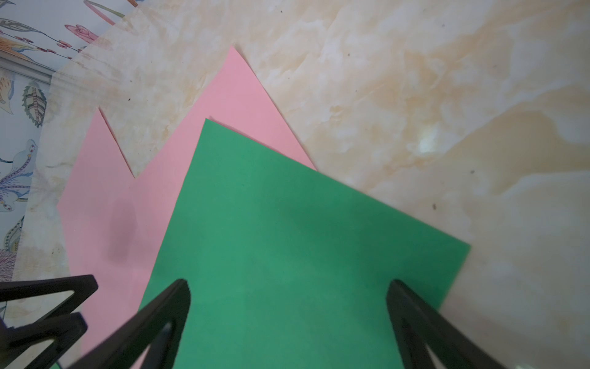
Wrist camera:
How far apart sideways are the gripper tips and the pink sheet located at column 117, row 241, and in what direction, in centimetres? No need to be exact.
20 centimeters to the left.
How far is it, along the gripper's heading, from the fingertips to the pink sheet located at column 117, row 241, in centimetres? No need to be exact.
Around 11 centimeters.
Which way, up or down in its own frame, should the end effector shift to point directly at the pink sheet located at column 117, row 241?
Down.
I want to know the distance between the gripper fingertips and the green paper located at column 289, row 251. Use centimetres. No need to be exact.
Around 3 centimeters.
